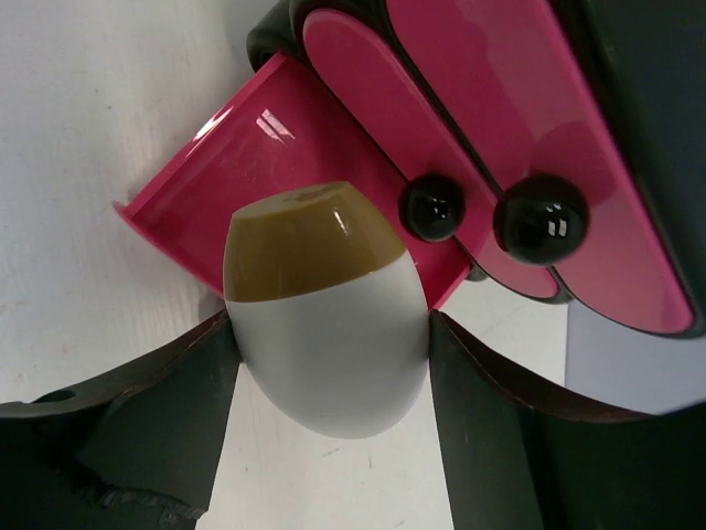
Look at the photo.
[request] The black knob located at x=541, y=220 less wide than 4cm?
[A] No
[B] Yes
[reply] B
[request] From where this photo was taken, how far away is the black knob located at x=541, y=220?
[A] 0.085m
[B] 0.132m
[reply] B
